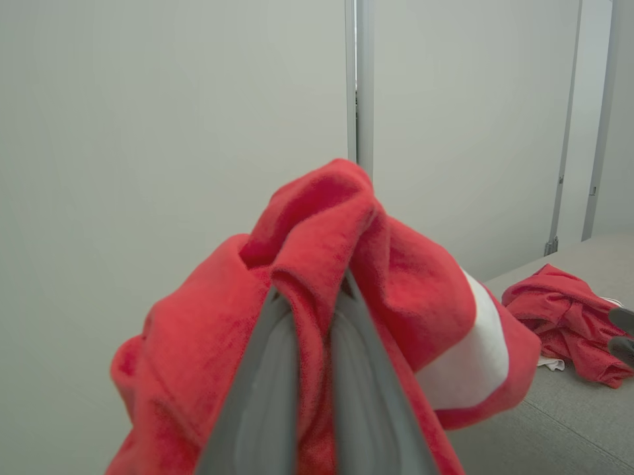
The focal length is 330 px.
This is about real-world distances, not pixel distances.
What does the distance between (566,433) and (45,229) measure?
2.501ft

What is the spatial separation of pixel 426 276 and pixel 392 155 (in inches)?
29.88

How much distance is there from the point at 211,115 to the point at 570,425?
69.7 centimetres

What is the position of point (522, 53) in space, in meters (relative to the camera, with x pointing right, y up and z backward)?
(0.656, 0.589, -0.980)

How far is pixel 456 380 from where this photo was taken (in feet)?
0.416

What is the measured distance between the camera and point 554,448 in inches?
15.04

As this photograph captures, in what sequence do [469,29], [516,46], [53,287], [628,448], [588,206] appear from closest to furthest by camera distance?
1. [628,448]
2. [53,287]
3. [469,29]
4. [516,46]
5. [588,206]

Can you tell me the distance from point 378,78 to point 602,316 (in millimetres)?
622

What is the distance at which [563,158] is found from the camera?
4.195 ft

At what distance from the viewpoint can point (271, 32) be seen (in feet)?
1.930

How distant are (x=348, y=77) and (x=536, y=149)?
0.879 m

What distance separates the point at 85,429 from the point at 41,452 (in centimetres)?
7.2

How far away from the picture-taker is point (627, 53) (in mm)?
984

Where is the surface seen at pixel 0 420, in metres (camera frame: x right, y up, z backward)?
(-0.507, -0.295, -0.502)

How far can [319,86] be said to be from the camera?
0.670 m

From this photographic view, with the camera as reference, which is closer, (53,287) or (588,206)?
(53,287)

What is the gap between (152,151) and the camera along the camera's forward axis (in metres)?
0.535

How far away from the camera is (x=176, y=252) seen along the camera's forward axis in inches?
23.41

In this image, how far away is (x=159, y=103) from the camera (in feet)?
1.716

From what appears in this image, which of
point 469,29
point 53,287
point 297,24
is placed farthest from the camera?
point 469,29

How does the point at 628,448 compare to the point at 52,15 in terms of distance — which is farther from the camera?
the point at 52,15

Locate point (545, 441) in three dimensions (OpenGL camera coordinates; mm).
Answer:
(285, -254, -391)

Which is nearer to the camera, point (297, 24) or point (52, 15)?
point (52, 15)
